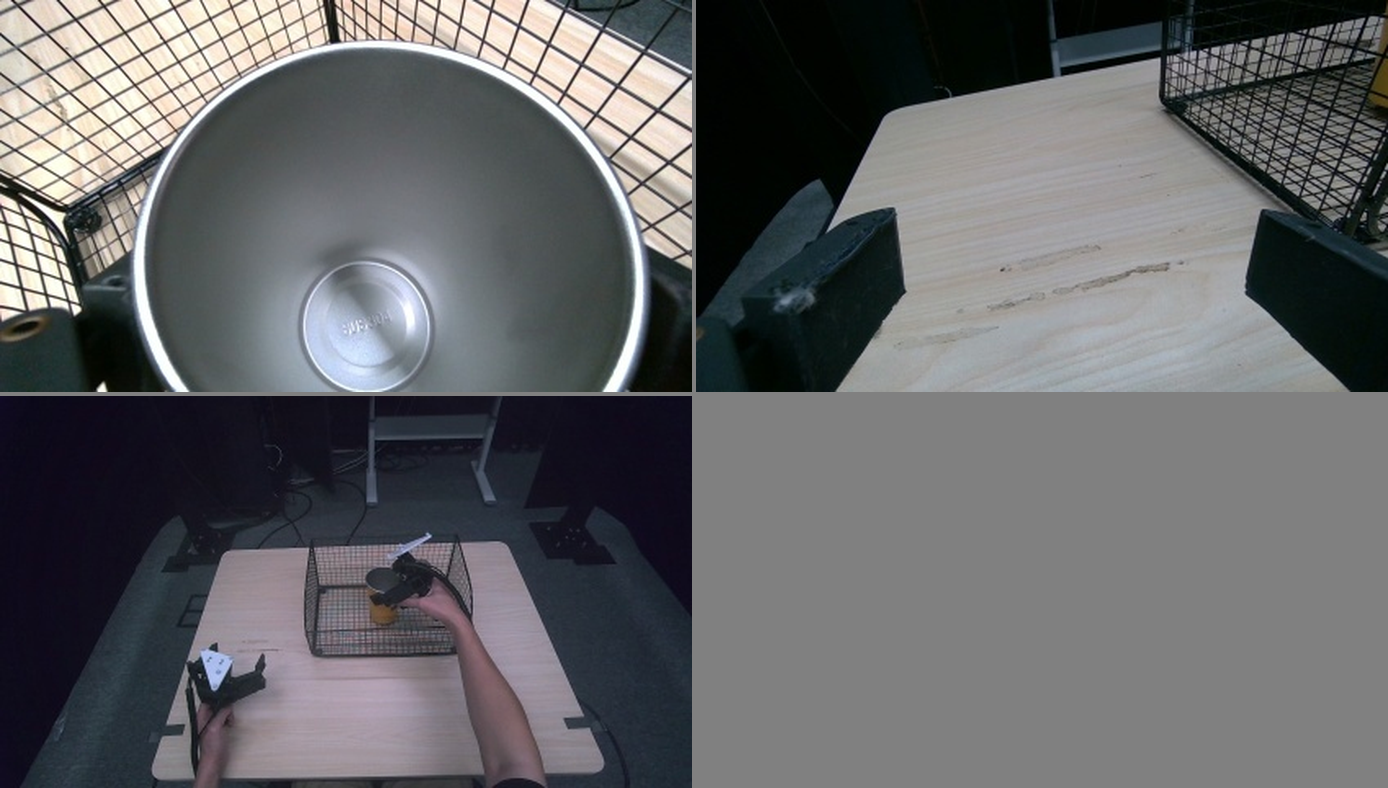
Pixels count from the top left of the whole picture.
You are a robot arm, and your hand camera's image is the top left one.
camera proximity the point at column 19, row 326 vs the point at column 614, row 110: the point at column 19, row 326
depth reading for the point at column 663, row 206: 18.1 centimeters
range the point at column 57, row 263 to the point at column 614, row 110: 33.1 centimeters
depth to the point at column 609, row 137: 20.2 centimeters
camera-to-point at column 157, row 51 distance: 27.8 centimeters
